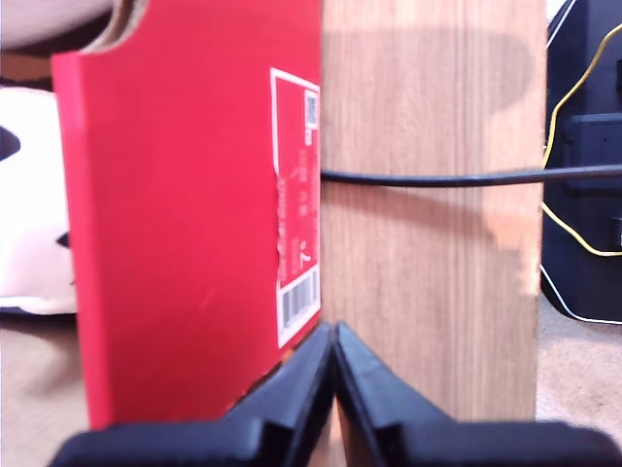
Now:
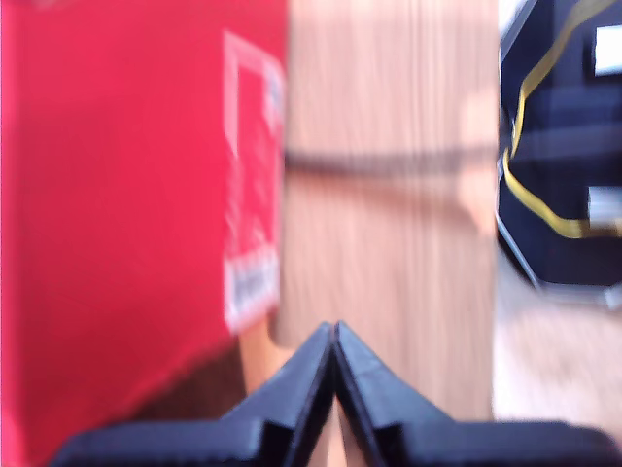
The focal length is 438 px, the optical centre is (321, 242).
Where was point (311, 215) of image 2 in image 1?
[349, 233]
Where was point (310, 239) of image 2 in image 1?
[347, 257]
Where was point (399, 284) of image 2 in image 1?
[439, 305]
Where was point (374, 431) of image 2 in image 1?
on the gripper
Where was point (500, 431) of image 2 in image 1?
on the gripper
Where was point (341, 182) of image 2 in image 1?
[380, 200]
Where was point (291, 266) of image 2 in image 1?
[327, 283]
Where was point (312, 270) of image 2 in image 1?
[349, 288]
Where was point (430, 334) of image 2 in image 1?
[470, 357]
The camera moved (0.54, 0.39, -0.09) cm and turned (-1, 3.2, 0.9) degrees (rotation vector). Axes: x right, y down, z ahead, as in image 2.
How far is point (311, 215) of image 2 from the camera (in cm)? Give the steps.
Same point in image 1: (349, 233)
Lens distortion: small
Corrected for the turn = (349, 233) rotated by (1, -3.2, -0.9) degrees = (324, 225)
Shift in x = 324 - 311 = 13 px
Pixels from centre = 324 - 321 = 3 px
Depth = (focal length * move right - pixels from centre * move ahead) / shift = (438 * 0.54 - 3 * (-0.09)) / 13 = (236.52 - (-0.27)) / 13 = 236.79 / 13 = 18.2 cm
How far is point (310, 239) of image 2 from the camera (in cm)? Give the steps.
Same point in image 1: (347, 257)
Lens distortion: small
Corrected for the turn = (347, 257) rotated by (1, -3.2, -0.9) degrees = (323, 249)
Shift in x = 323 - 310 = 13 px
Pixels from centre = 323 - 321 = 2 px
Depth = (focal length * move right - pixels from centre * move ahead) / shift = (438 * 0.54 - 2 * (-0.09)) / 13 = (236.52 - (-0.18)) / 13 = 236.7 / 13 = 18.2 cm
